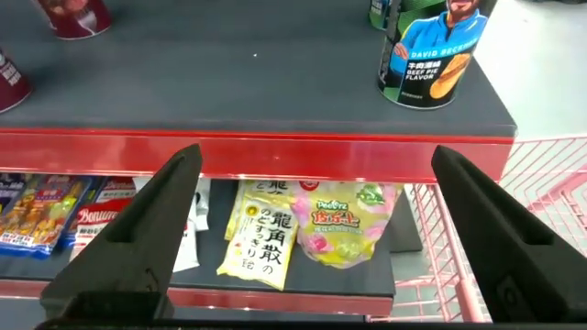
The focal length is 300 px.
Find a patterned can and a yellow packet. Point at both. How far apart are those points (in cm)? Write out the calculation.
Patterned can: pixel (435, 27), depth ≈ 19.2 cm
Yellow packet: pixel (261, 243), depth ≈ 58.7 cm
Difference in the image plane ≈ 28.3 cm
Depth difference = 58.7 - 19.2 = 39.5 cm
Total distance = √(difference in the image plane² + depth difference²) = √(28.3² + 39.5²) = 48.6 cm
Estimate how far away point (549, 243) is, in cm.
7.7
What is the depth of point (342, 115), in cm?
23.3
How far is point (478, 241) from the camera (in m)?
0.092
